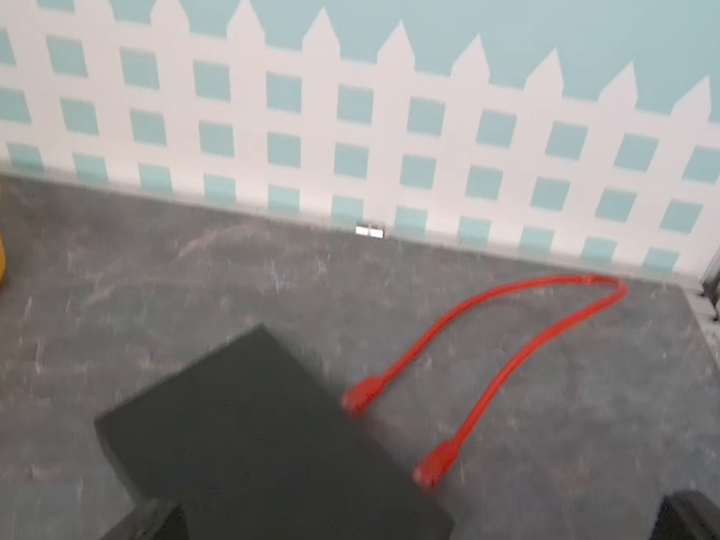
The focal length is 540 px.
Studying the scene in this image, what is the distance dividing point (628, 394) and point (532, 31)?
255 millimetres

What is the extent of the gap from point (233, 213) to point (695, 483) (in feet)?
1.259

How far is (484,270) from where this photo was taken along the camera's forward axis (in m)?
0.442

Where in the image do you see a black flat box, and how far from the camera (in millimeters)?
[278,502], 266 millimeters

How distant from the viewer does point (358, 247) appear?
0.453m

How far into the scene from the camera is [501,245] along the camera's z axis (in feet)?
1.613

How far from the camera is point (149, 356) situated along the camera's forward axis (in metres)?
0.363

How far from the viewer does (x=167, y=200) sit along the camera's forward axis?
0.483 m

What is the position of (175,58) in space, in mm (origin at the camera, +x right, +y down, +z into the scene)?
(-148, -162, 451)

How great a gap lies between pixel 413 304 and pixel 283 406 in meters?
0.139

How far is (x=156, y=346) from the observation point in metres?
0.369

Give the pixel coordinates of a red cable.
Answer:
(551, 334)

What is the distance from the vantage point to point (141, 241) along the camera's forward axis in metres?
0.447

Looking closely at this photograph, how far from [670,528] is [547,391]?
0.276m

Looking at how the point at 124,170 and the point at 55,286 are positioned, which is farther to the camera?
the point at 124,170

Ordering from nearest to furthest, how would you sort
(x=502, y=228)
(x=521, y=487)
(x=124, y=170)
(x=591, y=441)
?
(x=521, y=487)
(x=591, y=441)
(x=502, y=228)
(x=124, y=170)

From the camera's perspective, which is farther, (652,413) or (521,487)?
(652,413)

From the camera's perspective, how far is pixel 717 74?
37.9cm

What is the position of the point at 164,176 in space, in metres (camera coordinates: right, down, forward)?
(-0.177, -0.082, 0.519)
